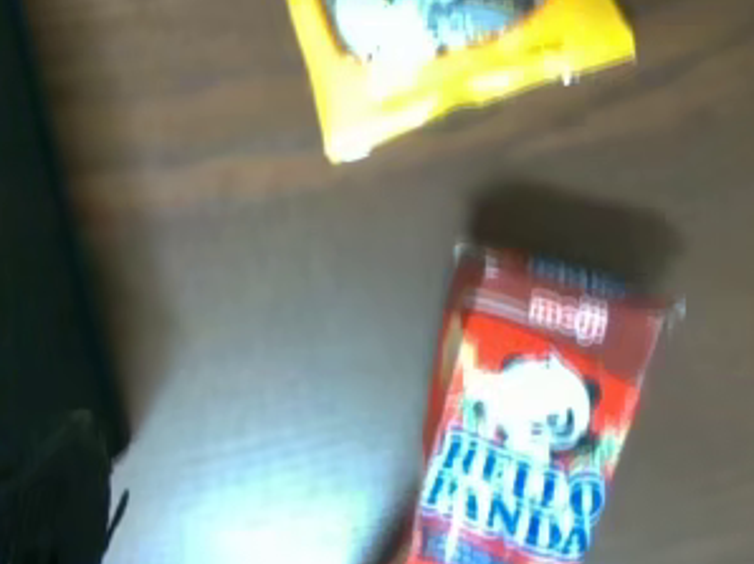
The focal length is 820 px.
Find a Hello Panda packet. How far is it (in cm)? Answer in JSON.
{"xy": [550, 332], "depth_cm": 25.0}
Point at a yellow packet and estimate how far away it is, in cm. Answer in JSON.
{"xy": [456, 11], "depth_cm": 26.9}
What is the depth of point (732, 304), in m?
0.300
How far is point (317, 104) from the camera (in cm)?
28.2
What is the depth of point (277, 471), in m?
0.291
